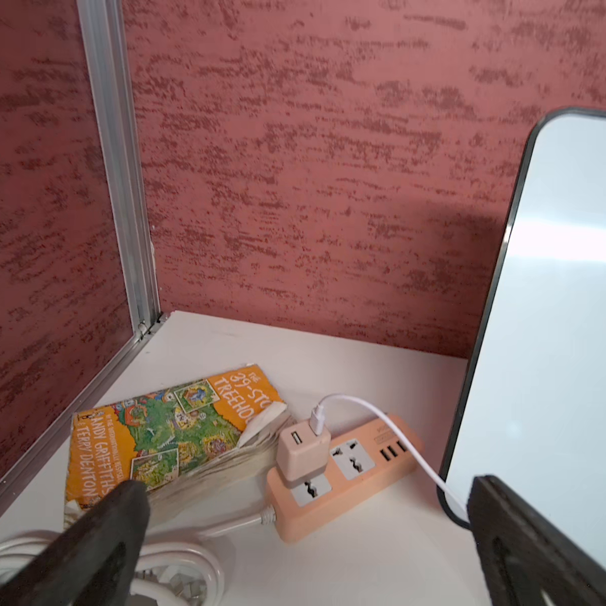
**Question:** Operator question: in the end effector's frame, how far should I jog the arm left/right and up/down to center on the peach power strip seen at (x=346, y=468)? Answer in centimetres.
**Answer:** 3.5 centimetres to the right, 18.3 centimetres down

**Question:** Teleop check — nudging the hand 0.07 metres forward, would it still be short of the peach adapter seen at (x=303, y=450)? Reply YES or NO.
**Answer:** YES

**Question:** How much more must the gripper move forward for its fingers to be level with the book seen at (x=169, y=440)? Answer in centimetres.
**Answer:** 16.6 centimetres

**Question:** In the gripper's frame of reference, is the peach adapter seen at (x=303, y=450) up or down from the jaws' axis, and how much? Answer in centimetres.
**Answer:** 13.8 centimetres down

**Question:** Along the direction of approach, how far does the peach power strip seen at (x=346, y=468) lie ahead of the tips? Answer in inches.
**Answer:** 6.0 inches

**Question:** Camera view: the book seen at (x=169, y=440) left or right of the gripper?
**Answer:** left

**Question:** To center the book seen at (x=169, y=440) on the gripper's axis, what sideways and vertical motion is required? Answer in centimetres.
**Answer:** 13.0 centimetres to the left, 16.5 centimetres down

